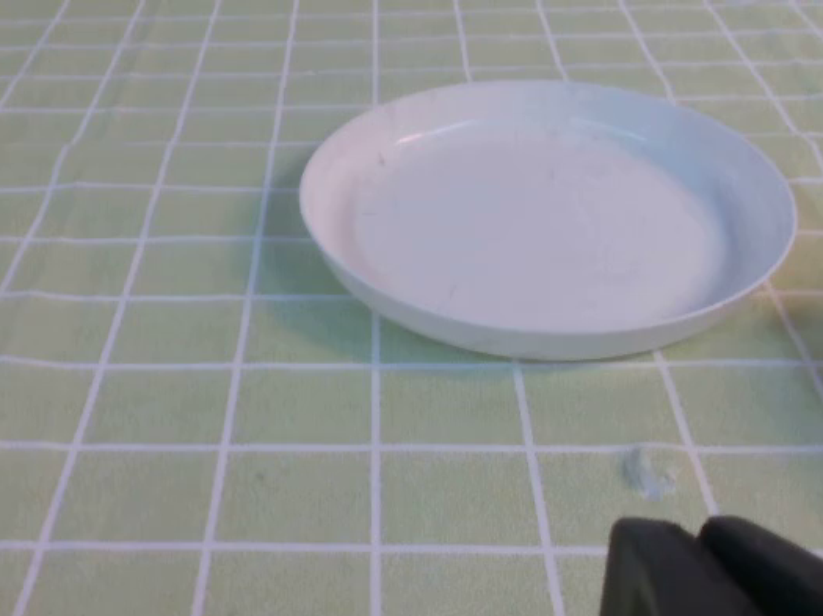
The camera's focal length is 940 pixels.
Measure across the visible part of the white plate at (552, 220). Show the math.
Actual size ≈ 18.1 cm
Edges: (304, 220), (795, 220)
Size in the image = 795 − 304 = 491 px
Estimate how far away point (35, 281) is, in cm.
37.5
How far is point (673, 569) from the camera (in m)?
0.096
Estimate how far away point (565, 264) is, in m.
0.362
